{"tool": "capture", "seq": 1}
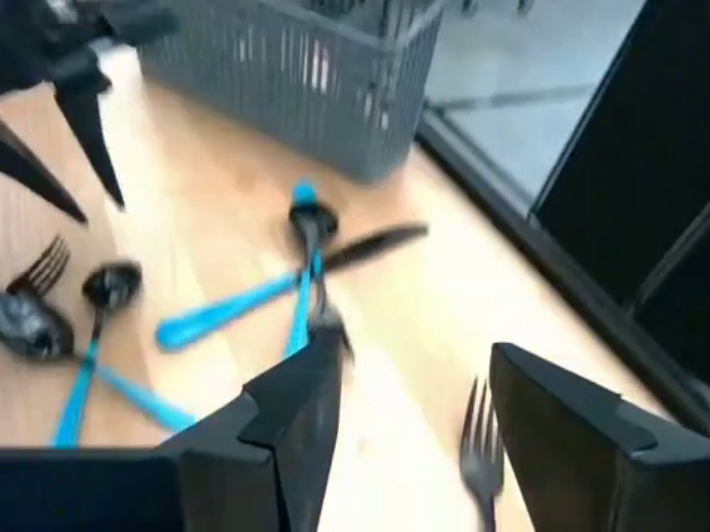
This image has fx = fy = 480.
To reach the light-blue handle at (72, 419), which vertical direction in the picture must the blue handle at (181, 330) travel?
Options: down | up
down
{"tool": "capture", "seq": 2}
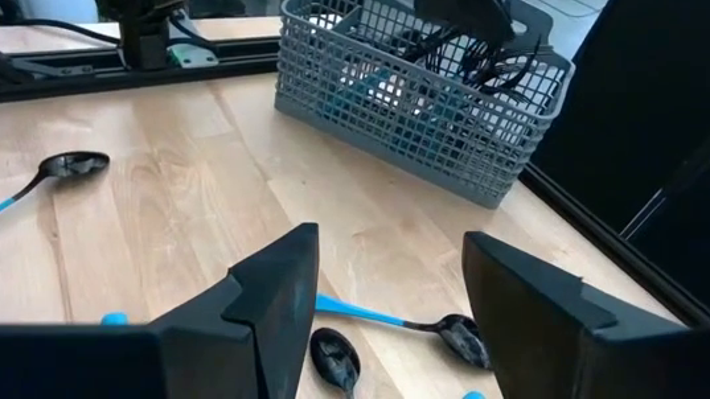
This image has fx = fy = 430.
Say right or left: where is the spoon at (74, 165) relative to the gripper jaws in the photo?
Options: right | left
left
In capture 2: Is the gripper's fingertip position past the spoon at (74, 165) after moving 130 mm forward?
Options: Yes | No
No
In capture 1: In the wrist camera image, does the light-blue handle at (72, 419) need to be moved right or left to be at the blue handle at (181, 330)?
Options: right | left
right
